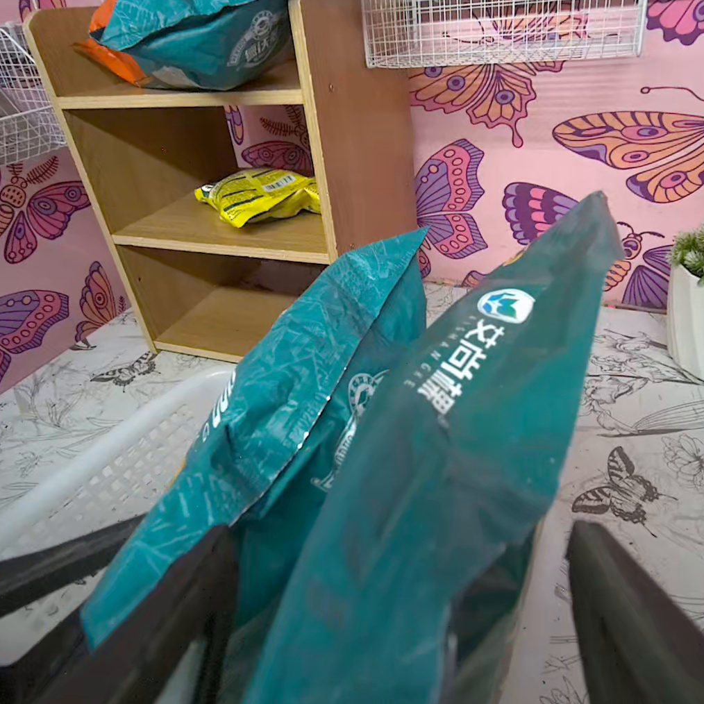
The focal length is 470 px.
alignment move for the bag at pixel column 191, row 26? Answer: 160 mm to the left; 94 mm up
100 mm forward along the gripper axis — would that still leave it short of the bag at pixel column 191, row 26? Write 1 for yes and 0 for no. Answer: 1
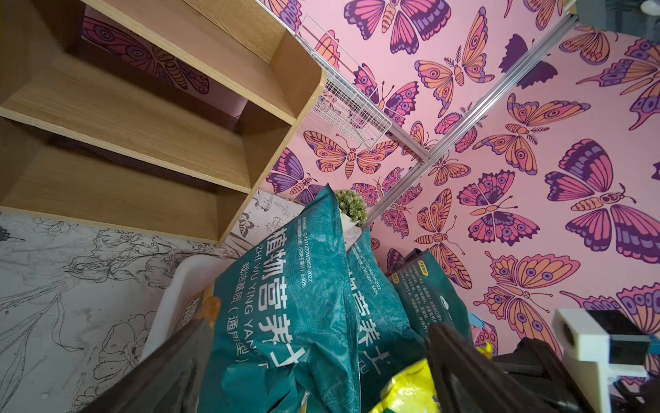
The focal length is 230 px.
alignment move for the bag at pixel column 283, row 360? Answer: 34 mm to the left; 130 mm down
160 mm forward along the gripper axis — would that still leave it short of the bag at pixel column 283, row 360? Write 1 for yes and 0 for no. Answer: 0
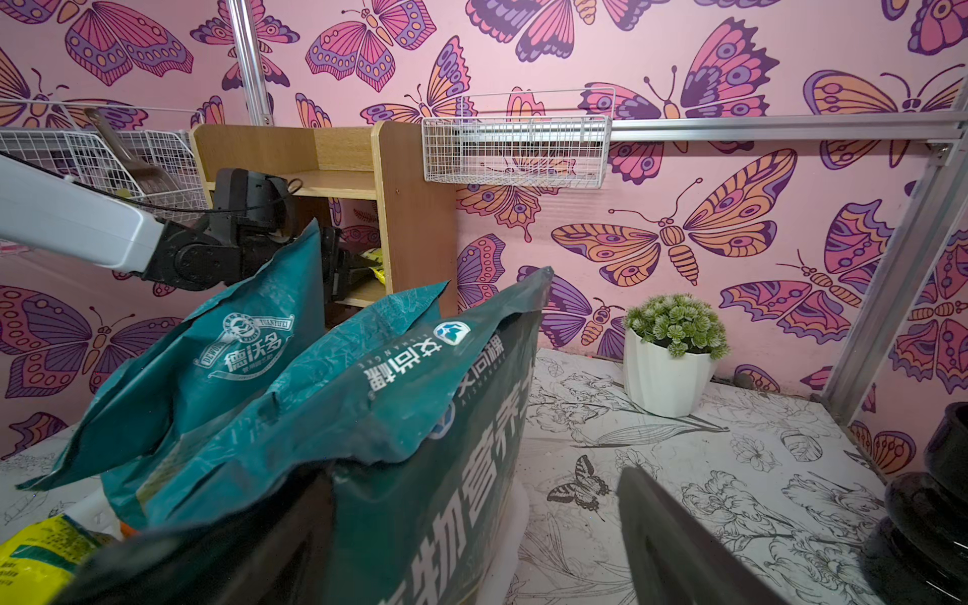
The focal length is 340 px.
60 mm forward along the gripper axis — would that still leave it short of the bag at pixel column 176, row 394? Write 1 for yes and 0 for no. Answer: 1
